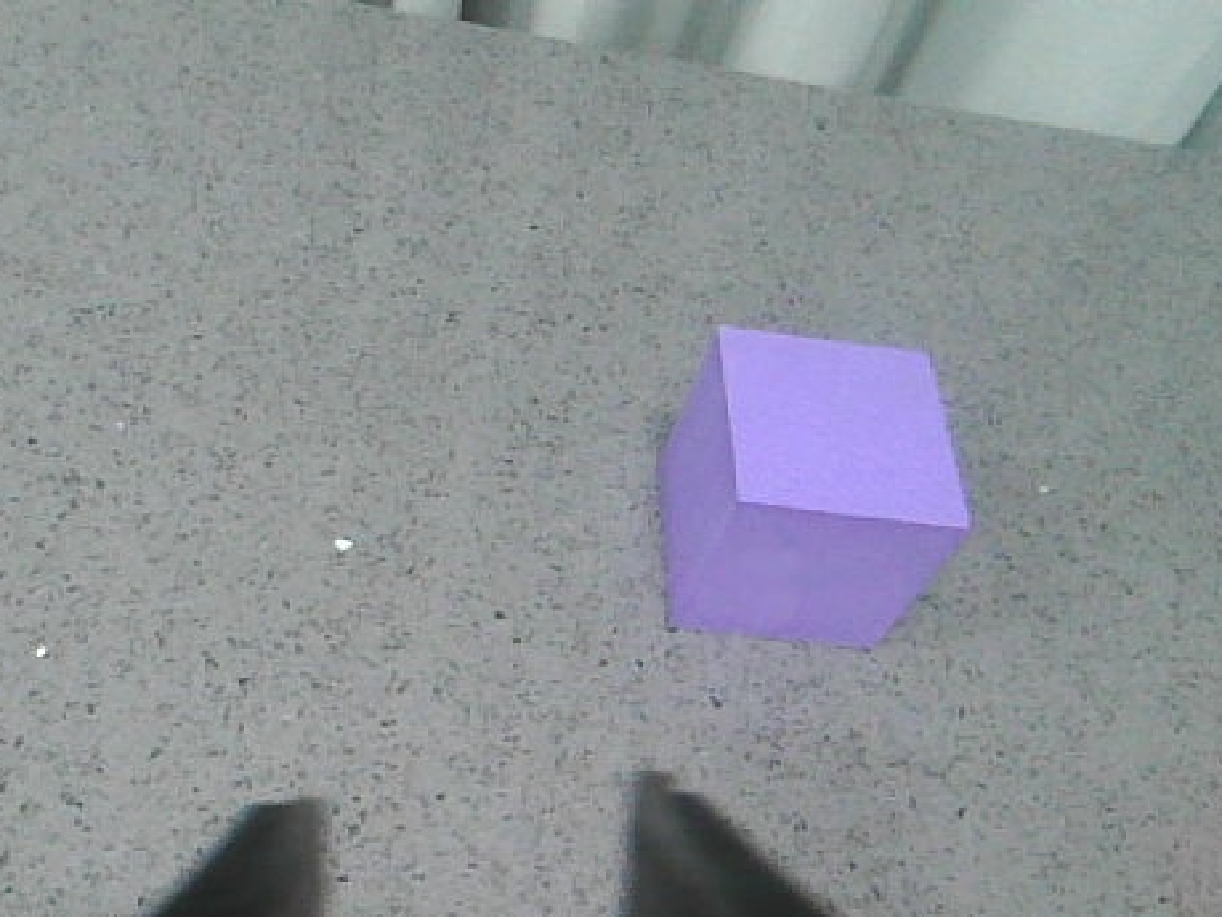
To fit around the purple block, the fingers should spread 8.7 centimeters.
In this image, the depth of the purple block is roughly 33.0 centimeters.
